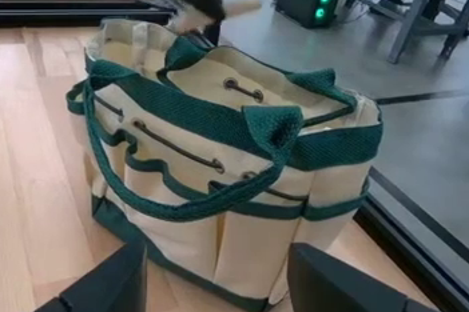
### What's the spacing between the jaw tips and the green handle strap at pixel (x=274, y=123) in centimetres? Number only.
11.6

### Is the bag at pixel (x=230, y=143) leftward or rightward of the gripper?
right

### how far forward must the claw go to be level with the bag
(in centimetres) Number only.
12.9

